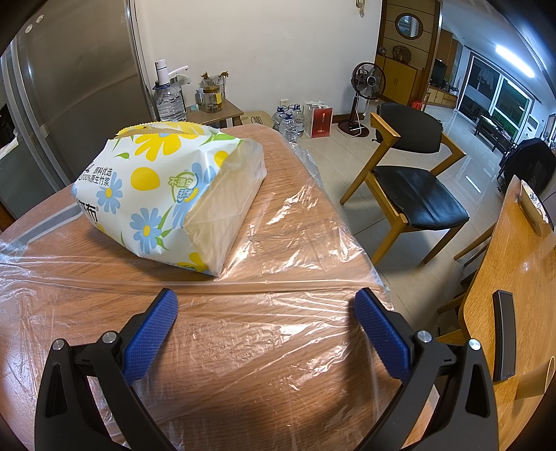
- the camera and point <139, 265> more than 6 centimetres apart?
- Yes
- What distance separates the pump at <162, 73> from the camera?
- Approximately 78.9 centimetres.
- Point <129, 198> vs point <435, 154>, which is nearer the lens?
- That would be point <129, 198>.
